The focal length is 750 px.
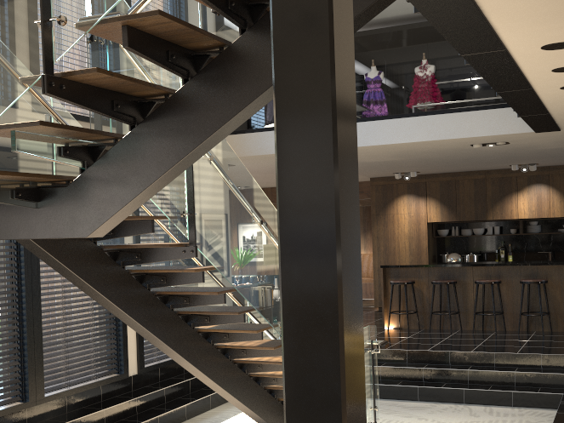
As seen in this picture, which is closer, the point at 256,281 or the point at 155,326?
the point at 155,326

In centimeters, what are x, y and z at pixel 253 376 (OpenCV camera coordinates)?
(-26, 150, 681)

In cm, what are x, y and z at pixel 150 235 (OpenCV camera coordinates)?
(-111, 20, 639)

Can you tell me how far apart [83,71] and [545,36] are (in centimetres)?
292

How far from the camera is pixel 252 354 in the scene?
6292mm

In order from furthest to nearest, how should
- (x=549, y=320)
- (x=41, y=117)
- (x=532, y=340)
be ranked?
(x=549, y=320) → (x=532, y=340) → (x=41, y=117)

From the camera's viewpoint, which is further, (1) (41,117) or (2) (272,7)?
(1) (41,117)

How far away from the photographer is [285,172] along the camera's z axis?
2015 millimetres

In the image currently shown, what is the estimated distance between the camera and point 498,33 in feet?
14.7

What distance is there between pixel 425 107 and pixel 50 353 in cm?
2279

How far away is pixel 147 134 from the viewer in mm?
3341

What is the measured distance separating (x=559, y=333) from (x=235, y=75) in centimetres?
920

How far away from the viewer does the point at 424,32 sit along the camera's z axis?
33467 mm

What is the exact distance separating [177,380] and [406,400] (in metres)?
2.85

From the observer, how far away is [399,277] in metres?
12.2

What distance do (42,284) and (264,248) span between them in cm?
275

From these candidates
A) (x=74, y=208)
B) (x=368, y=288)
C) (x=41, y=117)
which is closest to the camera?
(x=74, y=208)

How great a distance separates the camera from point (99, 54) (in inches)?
167

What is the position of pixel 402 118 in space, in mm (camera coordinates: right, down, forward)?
(1542, -1180, 9682)

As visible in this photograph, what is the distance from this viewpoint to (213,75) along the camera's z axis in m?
3.21

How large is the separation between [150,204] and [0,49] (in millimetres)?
3413

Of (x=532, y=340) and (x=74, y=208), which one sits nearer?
(x=74, y=208)

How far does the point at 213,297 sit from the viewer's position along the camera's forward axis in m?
5.45
